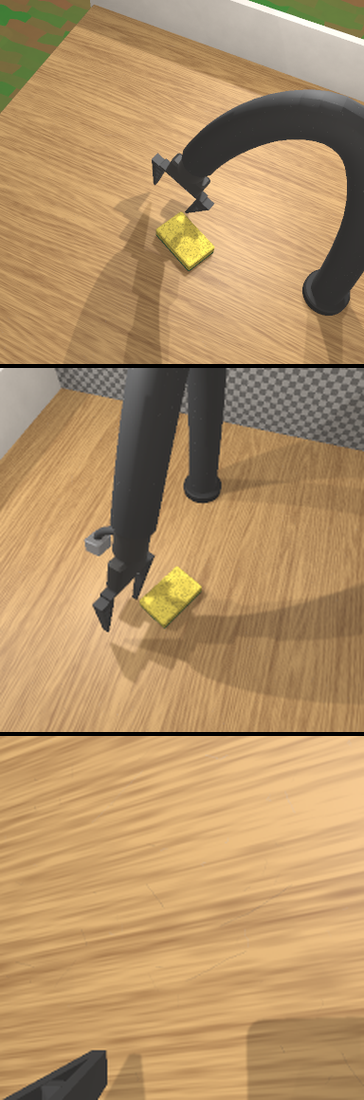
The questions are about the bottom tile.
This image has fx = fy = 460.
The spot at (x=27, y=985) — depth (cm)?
about 20.4 centimeters
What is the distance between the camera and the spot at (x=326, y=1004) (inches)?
about 5.9 inches
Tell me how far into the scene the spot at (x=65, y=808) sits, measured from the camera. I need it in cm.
about 19.5 centimeters
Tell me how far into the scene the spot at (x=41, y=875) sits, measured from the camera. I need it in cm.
about 20.0 centimeters
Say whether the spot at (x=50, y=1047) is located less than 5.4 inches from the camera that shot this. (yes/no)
no
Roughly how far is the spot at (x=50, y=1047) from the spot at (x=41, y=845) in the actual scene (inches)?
about 3.3 inches
